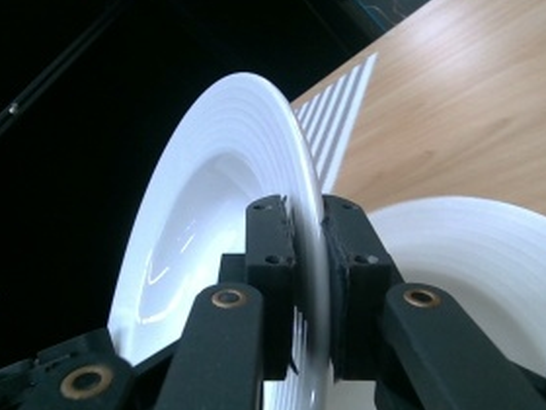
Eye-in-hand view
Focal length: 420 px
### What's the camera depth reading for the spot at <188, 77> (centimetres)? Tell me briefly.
131.1 cm from the camera.

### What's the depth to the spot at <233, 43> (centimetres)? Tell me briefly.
Roughly 134.0 cm from the viewpoint.

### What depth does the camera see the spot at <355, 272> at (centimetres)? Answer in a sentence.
It's roughly 7.6 cm from the lens.

